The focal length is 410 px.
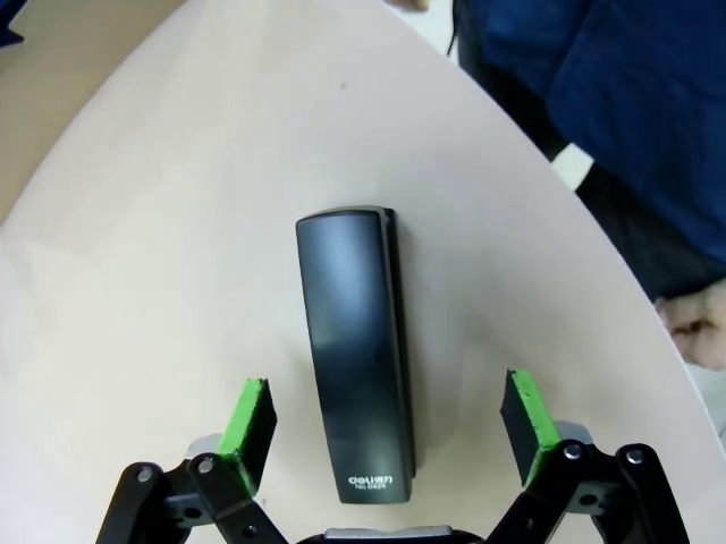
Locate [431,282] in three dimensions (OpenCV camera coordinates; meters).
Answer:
(0.029, 0.001, 0.173)

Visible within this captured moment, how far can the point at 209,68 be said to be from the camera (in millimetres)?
189

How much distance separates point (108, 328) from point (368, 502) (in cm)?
16.0

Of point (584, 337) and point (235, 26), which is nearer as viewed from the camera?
point (584, 337)

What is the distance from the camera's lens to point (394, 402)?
0.137 metres

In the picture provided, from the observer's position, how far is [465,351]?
17.1 cm

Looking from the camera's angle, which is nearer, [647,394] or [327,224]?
[327,224]

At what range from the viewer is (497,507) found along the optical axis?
16.7 centimetres

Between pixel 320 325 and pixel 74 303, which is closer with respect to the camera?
pixel 320 325

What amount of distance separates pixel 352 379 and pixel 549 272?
0.314ft

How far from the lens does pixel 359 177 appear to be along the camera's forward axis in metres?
0.177

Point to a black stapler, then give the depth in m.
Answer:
(354, 341), 0.137 m

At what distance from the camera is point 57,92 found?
17.4 centimetres

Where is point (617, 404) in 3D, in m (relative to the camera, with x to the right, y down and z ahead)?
(0.118, 0.058, 0.161)

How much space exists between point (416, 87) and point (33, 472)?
34.7cm

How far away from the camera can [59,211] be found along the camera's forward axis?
0.658 ft

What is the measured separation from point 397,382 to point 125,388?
152 millimetres

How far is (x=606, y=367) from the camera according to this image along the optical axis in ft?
0.531
